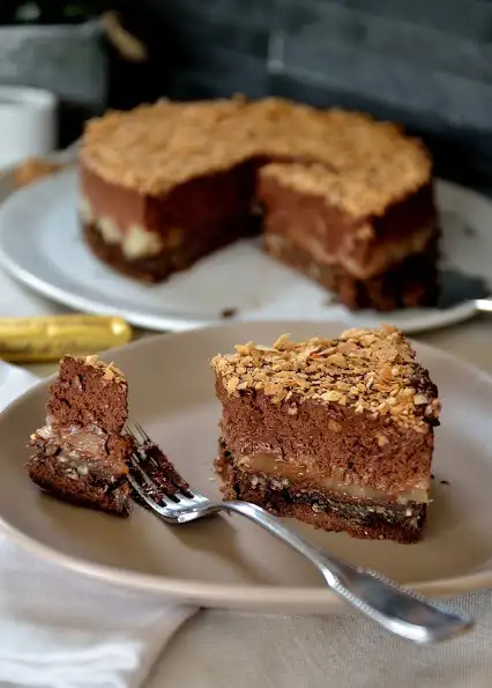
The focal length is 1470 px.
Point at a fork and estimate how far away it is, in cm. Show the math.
Location: (330, 568)
Edges: (132, 466), (455, 635)
Apparent size = √((455 - 132)² + (635 - 466)²) = 365 px
Physical size ≈ 12.2 cm
Distance = focal length · physical size / apparent size = 1470 · 12.2 / 365 = 49.1 cm
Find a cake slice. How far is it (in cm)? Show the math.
Location: (329, 431)
Edges: (216, 385), (429, 471)
Apparent size = √((429 - 216)² + (471 - 385)²) = 230 px
Physical size ≈ 8.8 cm
Distance = focal length · physical size / apparent size = 1470 · 8.8 / 230 = 56.2 cm
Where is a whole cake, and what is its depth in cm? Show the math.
Location: (263, 185)
Edges: (80, 164), (437, 223)
Apparent size = √((437 - 80)² + (223 - 164)²) = 362 px
Physical size ≈ 20.8 cm
Distance = focal length · physical size / apparent size = 1470 · 20.8 / 362 = 84.5 cm
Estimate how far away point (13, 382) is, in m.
0.648
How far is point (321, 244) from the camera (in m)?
0.831
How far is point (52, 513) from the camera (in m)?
0.547
